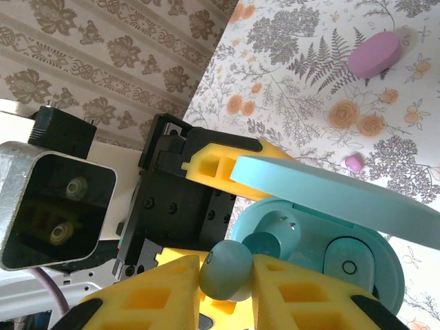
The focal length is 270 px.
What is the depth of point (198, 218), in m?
0.16
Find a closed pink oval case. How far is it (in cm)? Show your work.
Location: (374, 54)
Opposite edges: (366, 41), (385, 69)
Apparent size = √((385 − 366)² + (69 − 41)²) = 34 px
True size ≈ 4.4 cm
Distance = focal length × true size ÷ apparent size = 270 × 4.4 ÷ 34 = 34.9 cm
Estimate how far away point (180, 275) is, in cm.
7.6
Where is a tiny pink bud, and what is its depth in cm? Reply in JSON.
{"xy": [353, 163], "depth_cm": 32.9}
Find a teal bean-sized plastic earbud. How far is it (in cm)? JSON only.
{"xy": [225, 270], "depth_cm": 8.0}
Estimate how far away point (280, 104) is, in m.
0.44
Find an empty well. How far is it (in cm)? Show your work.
Location: (271, 242)
Opposite edges: (243, 240), (279, 246)
Apparent size = √((279 − 243)² + (246 − 240)²) = 36 px
True size ≈ 1.4 cm
Distance = focal length × true size ÷ apparent size = 270 × 1.4 ÷ 36 = 10.5 cm
